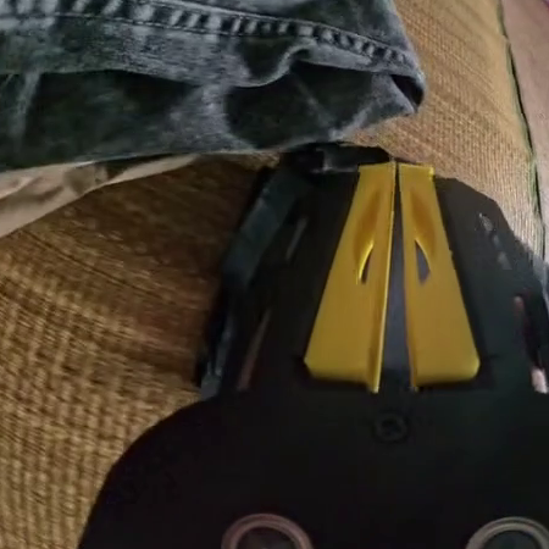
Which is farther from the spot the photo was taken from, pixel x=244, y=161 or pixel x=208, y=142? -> pixel x=244, y=161
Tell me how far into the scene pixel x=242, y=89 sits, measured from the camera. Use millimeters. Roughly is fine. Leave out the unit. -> 243
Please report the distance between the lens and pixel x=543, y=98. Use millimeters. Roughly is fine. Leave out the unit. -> 799
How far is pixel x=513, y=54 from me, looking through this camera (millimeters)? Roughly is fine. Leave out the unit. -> 769
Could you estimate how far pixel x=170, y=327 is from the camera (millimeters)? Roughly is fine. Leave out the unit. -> 320
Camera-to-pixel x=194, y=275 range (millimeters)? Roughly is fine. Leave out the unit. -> 334
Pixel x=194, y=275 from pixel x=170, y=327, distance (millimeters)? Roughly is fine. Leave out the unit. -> 53
